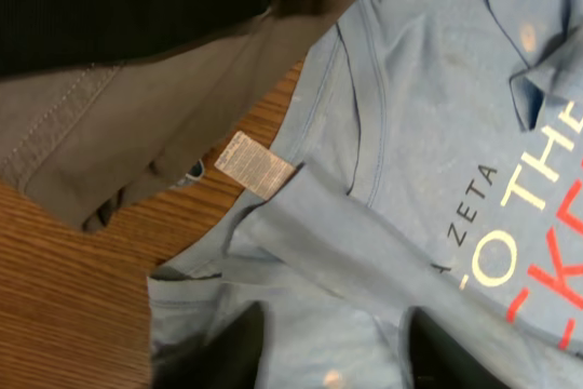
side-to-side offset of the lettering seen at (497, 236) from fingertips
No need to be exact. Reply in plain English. From here, 11 cm to the right.
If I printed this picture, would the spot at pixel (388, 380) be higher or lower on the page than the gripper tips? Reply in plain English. In the picture, the spot at pixel (388, 380) appears lower than the gripper tips.
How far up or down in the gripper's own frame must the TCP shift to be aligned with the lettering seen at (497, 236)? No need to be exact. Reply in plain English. Move 6 cm down.
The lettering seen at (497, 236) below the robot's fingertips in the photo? No.
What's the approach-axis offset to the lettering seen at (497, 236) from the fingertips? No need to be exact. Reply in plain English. That'd be 14 cm.
